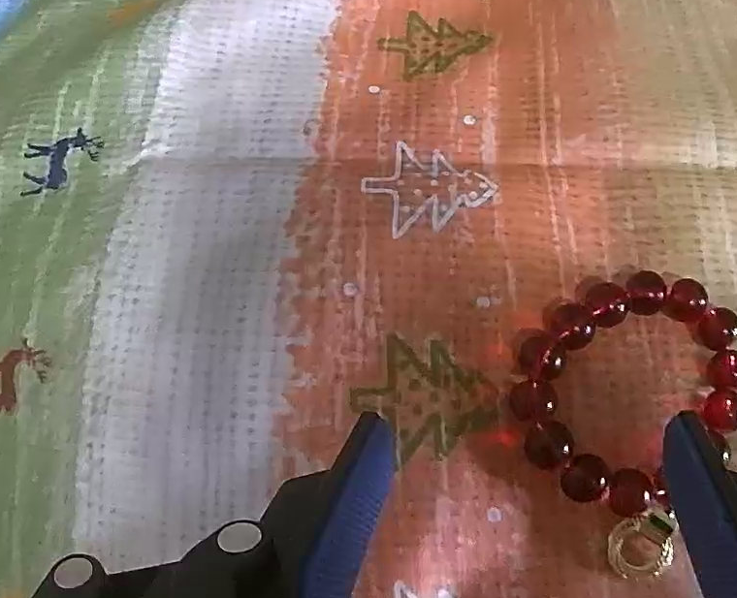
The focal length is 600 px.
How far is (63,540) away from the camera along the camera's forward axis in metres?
0.155

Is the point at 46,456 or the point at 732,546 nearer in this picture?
the point at 732,546

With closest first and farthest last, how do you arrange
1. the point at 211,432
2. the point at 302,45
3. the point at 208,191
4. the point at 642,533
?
1. the point at 642,533
2. the point at 211,432
3. the point at 208,191
4. the point at 302,45

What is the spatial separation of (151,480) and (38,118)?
0.154m

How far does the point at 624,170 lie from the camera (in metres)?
0.183

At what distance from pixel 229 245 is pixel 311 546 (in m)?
0.121

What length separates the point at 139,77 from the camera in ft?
0.705

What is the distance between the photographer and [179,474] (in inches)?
6.31

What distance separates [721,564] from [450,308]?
114 mm

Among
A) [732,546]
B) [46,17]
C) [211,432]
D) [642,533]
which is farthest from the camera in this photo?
[46,17]

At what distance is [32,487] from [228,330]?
85 millimetres

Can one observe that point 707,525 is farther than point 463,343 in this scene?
No

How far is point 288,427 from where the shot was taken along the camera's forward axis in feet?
0.535

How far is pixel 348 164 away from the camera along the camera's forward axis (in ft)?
0.635

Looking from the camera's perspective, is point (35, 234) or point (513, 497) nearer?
point (513, 497)

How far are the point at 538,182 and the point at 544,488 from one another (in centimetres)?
9.7

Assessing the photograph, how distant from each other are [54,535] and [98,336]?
64 mm

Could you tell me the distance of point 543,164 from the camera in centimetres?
18.7

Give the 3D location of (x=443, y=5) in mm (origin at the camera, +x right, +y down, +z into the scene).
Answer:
(25, -118, 219)

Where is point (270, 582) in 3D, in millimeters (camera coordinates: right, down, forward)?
(-16, 39, 76)

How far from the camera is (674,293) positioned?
159 millimetres

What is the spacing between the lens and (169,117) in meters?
0.207

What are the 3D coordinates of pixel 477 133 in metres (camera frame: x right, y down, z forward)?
(0.036, -0.056, 0.194)
